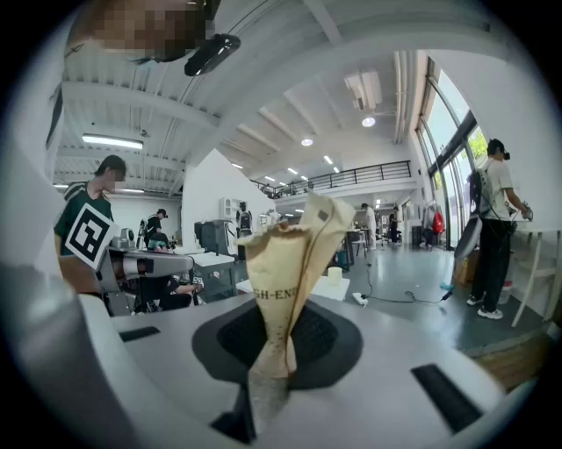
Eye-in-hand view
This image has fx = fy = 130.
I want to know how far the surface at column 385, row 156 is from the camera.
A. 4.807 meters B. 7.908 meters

A.

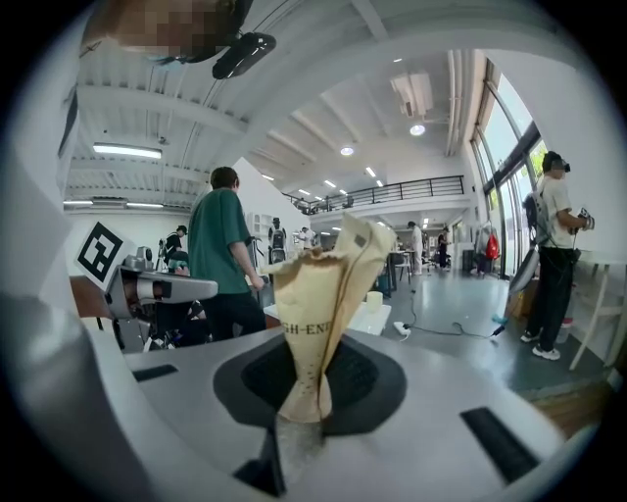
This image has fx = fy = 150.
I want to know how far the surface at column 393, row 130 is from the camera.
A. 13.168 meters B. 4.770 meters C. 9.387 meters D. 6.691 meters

B.

